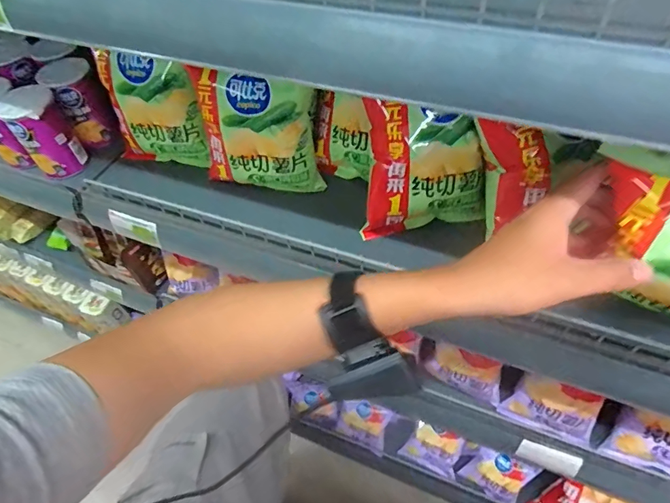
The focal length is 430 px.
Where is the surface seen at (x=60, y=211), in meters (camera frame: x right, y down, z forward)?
(-0.418, -0.061, 0.660)

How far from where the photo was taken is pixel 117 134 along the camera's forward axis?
26.52 inches

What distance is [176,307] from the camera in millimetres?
352

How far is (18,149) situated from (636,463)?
974mm

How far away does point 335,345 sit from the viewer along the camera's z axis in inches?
13.23

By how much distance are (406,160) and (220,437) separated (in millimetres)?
460

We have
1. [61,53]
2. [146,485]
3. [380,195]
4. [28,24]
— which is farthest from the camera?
[61,53]

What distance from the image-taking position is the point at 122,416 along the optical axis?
31.2cm

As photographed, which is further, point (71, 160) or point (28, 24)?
point (71, 160)

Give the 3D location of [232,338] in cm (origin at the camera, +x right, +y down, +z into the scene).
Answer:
(-8.0, 6.7, 33.8)

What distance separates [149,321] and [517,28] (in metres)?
0.321

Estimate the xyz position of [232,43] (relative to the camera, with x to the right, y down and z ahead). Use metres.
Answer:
(-0.073, -0.148, 0.306)

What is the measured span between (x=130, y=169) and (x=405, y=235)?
0.410m

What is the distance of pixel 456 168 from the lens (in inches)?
18.31

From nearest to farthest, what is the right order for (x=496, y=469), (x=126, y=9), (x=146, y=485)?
(x=126, y=9) → (x=146, y=485) → (x=496, y=469)

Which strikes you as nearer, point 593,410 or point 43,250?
point 593,410

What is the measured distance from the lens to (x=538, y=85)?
244 mm

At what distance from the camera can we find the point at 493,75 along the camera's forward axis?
252mm

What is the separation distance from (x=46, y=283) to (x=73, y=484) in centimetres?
94.4

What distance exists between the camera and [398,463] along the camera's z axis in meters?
0.922

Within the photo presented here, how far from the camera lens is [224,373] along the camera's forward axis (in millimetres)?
337

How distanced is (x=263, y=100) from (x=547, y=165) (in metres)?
0.294
